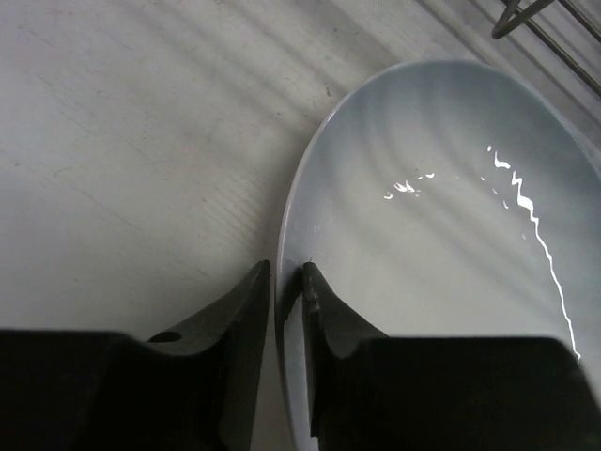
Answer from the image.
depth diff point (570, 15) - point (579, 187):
0.03 m
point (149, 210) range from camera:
0.16 m
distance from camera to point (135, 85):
0.16 m
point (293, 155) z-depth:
0.18 m
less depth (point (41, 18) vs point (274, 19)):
Point (41, 18)
